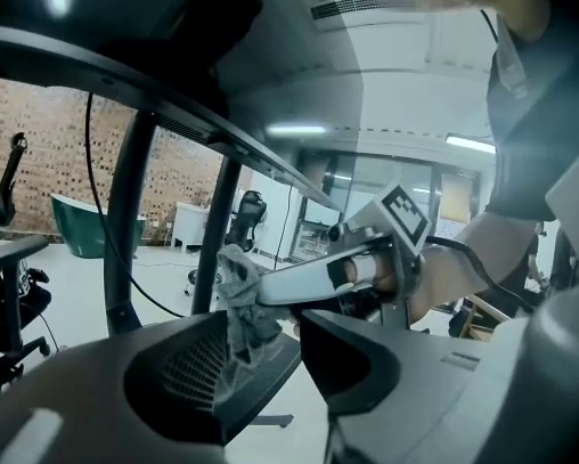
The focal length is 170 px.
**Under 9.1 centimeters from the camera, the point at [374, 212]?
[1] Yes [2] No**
2

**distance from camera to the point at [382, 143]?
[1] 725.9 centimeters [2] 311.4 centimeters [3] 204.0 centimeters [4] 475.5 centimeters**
2

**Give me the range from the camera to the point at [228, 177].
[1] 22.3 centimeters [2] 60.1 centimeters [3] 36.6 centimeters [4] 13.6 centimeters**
3

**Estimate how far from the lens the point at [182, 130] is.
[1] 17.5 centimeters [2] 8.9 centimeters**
1

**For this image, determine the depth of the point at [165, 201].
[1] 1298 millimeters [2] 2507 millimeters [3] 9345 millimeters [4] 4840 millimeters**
2

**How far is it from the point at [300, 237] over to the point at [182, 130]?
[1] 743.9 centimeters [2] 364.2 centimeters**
2

